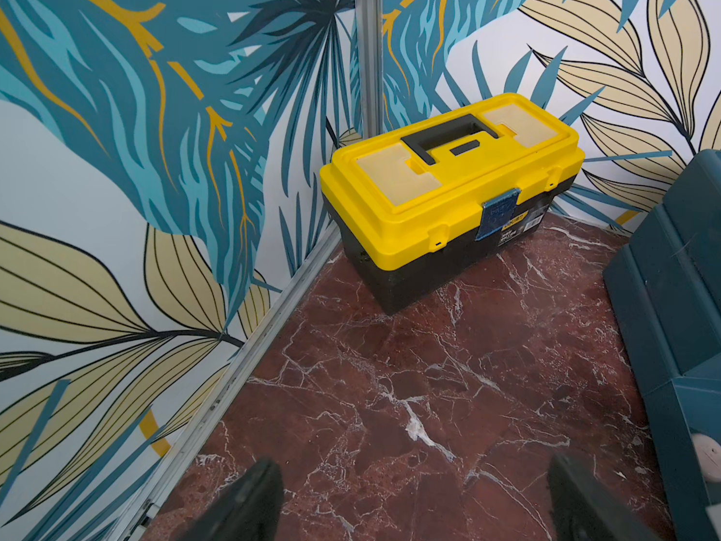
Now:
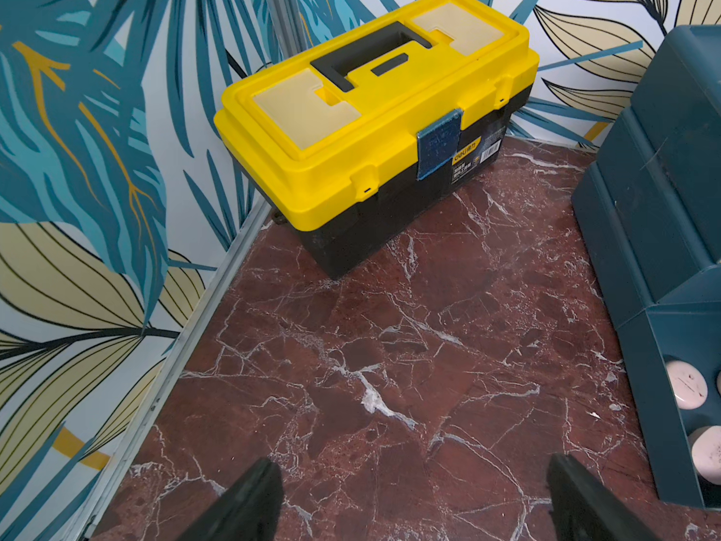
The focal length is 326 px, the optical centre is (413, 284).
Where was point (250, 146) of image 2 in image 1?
[349, 197]
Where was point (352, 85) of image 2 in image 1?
[435, 160]
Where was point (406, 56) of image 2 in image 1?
[478, 142]
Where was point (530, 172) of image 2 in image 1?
[566, 245]
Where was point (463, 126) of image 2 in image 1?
[518, 202]
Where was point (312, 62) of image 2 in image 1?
[402, 138]
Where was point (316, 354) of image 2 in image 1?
[368, 379]
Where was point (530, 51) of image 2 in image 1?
[578, 149]
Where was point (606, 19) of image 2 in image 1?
[641, 130]
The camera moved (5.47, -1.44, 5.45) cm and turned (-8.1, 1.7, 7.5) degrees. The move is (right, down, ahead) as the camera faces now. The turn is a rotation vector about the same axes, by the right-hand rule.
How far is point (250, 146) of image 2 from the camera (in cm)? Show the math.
Same point in image 1: (349, 197)
Lens distortion: small, but non-square pixels can throw off triangulation
Depth ≈ 31.5 cm
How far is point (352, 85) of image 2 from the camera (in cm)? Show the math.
Same point in image 1: (435, 160)
Lens distortion: small, but non-square pixels can throw off triangulation
Depth ≈ 33.6 cm
